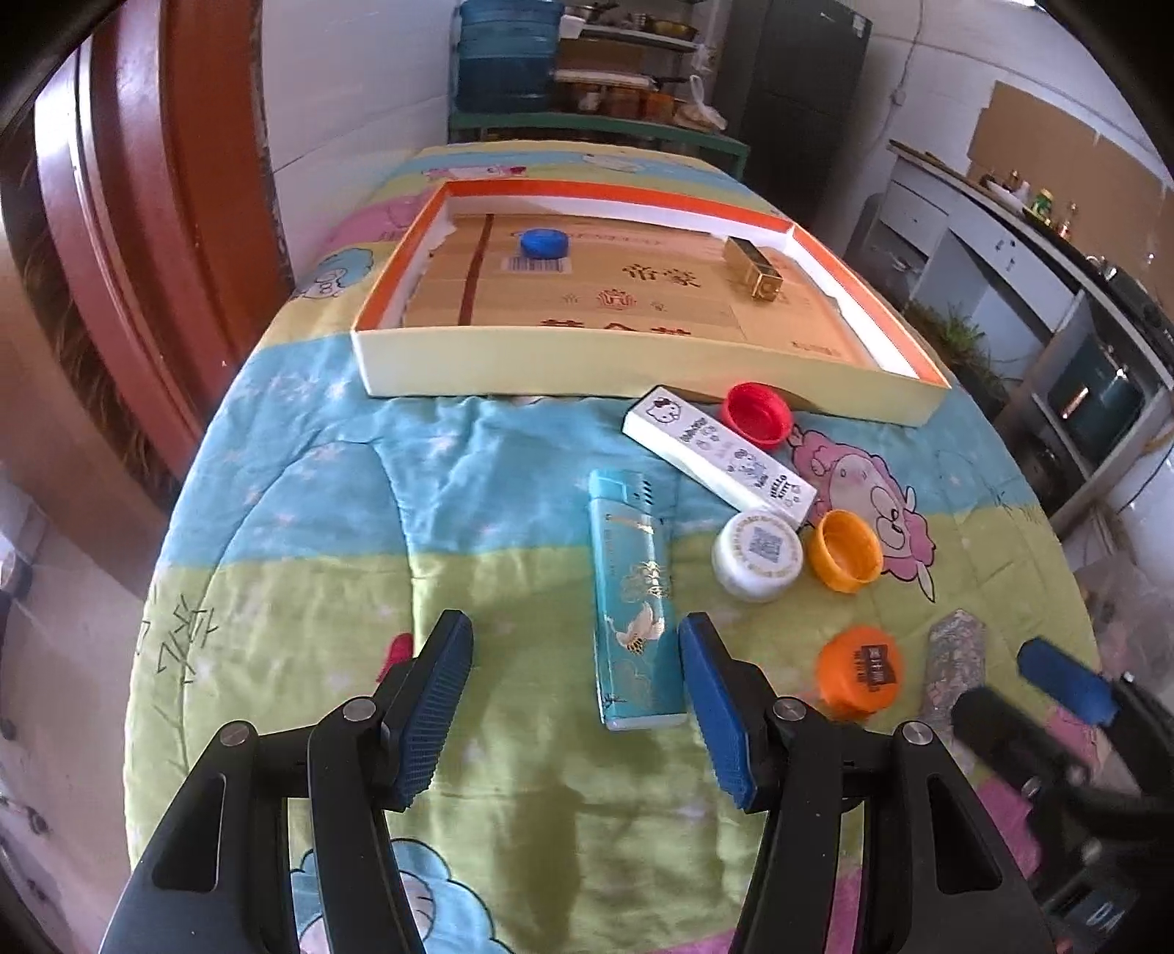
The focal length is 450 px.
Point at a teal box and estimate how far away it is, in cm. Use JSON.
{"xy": [637, 657], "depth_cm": 11.5}
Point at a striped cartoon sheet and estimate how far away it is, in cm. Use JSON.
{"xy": [336, 514], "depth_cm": 13.9}
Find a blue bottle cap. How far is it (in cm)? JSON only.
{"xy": [540, 243], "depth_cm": 24.1}
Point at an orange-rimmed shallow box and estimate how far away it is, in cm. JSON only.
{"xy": [642, 306], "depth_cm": 22.8}
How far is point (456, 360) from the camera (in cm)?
16.2
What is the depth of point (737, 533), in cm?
13.9
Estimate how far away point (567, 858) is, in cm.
8.9
